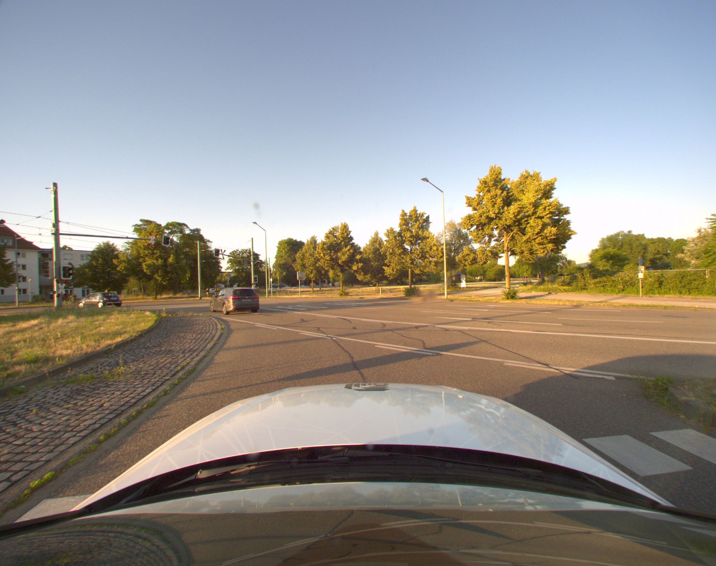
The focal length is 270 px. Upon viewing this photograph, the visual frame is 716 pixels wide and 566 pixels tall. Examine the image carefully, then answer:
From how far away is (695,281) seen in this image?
19.5 m

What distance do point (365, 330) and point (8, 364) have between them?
24.5ft

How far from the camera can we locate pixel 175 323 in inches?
421

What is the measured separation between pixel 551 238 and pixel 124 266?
50828 mm

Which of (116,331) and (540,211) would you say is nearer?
(116,331)

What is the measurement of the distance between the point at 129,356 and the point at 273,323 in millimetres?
5166

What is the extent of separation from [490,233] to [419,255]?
663cm

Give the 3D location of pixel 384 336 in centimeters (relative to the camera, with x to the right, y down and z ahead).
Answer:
(59, 153, 761)

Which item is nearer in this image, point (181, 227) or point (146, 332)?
point (146, 332)

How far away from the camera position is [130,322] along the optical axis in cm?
1048

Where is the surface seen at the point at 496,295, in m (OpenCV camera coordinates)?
(11.96, 1.28, 24.06)

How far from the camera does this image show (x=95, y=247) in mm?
45453

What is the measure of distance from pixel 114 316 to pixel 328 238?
23484mm

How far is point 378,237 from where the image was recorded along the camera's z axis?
41.5 meters

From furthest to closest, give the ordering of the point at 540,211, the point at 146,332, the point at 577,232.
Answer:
the point at 577,232 → the point at 540,211 → the point at 146,332

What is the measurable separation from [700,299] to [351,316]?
2130 cm

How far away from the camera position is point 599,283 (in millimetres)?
25230

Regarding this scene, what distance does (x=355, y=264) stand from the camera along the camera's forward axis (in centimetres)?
3351

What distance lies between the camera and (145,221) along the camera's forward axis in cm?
4467

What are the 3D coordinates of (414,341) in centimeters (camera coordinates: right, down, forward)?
(130, 151, 684)

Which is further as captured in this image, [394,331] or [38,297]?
[38,297]

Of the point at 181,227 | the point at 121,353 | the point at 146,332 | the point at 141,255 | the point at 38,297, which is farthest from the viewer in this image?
the point at 38,297

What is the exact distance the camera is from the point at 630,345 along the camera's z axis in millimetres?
5981
